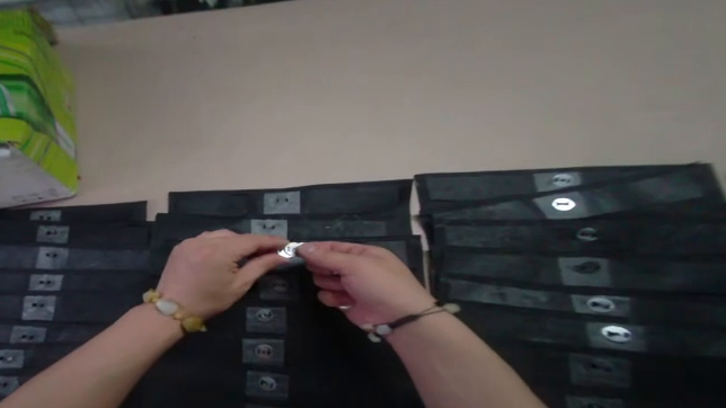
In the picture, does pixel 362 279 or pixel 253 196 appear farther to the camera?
pixel 253 196

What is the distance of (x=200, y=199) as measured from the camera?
1.301 ft

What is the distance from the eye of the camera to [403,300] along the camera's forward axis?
28.0cm

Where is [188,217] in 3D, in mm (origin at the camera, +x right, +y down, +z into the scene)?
(-187, 13, 380)

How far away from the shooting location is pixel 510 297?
1.316 feet

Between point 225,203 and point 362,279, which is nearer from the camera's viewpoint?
point 362,279

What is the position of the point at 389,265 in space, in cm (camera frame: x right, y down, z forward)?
(2.0, 6.4, 30.6)

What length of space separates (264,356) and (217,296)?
0.374 feet

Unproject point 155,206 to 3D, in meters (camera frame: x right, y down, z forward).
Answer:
(-0.231, -0.006, 0.379)

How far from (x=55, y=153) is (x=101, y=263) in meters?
0.178

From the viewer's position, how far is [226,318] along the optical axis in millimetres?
323

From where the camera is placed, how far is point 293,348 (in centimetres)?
31.8

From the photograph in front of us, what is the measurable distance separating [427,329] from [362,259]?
0.079 m

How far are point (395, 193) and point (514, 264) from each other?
0.467ft

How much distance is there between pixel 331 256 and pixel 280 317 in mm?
105

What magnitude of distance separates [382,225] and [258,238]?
173 millimetres

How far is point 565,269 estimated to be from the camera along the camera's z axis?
1.410ft

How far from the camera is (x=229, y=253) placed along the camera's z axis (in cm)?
25.9

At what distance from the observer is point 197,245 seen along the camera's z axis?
249 millimetres

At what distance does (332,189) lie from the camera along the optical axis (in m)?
0.428
